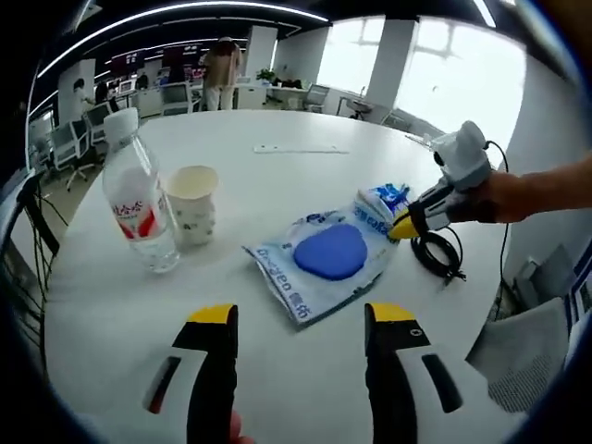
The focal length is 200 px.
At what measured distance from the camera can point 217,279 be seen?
19.0cm

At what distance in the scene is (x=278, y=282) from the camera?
0.623ft

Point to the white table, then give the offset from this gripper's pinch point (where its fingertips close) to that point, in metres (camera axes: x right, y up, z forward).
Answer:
(277, 194), offset (-0.039, 0.094, 0.205)

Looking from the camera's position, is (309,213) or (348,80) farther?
(348,80)

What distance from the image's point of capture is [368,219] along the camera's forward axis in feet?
0.958

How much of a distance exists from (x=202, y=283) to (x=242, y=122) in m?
0.653

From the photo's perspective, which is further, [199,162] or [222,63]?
[222,63]

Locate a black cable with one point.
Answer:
[437, 252]

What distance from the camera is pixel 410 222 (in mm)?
237

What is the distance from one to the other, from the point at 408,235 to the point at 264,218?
20.6 centimetres

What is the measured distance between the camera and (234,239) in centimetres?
23.8

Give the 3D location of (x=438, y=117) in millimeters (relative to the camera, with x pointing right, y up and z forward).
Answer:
(1743, 1306, 1783)

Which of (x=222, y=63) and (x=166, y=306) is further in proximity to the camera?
(x=222, y=63)

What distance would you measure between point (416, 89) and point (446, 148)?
9.318 feet

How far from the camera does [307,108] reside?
8.785ft

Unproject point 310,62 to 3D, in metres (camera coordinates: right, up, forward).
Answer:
(0.210, 4.095, 3.850)

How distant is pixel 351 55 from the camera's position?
2.747 meters

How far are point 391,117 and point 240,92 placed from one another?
2178 mm

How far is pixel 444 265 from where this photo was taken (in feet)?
0.815
